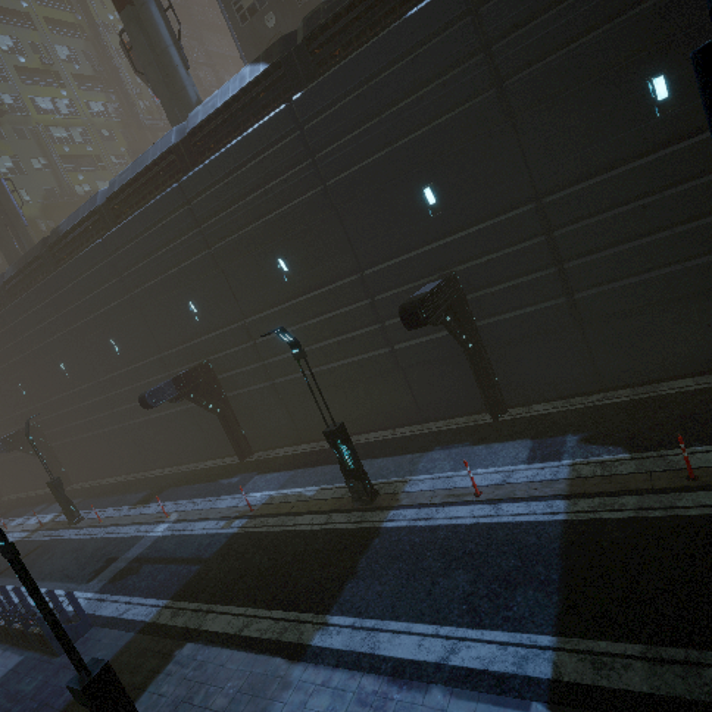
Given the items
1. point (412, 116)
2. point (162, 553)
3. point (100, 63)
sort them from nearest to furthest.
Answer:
point (412, 116) < point (162, 553) < point (100, 63)

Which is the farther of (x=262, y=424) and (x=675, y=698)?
(x=262, y=424)

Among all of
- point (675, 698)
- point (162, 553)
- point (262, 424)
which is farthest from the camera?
point (262, 424)

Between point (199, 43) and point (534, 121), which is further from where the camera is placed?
point (199, 43)

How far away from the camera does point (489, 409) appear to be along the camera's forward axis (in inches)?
595

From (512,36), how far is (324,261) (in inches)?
336

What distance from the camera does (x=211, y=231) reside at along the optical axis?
1844cm

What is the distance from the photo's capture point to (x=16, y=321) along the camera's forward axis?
90.3 feet

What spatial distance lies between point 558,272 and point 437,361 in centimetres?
484

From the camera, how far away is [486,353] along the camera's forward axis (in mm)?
15019

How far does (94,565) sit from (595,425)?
1762cm

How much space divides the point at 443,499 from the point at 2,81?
5662 cm

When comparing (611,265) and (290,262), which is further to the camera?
(290,262)

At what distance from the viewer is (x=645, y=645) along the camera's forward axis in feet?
22.2

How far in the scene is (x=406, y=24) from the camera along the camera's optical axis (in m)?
12.7

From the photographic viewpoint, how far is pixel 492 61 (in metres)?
12.6

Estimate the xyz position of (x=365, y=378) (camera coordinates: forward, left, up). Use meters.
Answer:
(17.98, -0.36, -0.86)

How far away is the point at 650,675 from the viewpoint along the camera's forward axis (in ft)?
20.8

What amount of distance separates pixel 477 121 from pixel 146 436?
899 inches

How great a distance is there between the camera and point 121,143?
2098 inches

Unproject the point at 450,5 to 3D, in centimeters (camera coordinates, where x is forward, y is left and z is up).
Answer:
(1214, -246, 910)

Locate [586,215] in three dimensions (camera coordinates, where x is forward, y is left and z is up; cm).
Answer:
(1260, -612, 374)

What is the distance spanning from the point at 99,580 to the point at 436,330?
1420 cm
